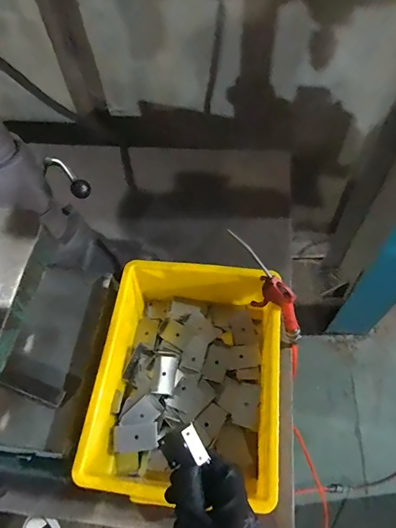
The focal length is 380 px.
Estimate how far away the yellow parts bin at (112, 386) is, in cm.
59.8
